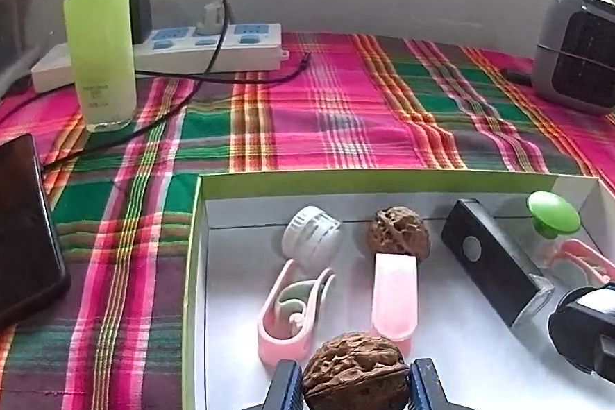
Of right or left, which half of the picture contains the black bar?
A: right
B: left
A

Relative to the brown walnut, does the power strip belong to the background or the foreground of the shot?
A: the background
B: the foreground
A

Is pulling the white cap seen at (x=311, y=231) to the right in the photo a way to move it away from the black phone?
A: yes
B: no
A

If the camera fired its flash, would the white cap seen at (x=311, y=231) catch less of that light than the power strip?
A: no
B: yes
A

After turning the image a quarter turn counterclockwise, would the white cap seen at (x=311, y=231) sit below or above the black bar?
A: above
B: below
B

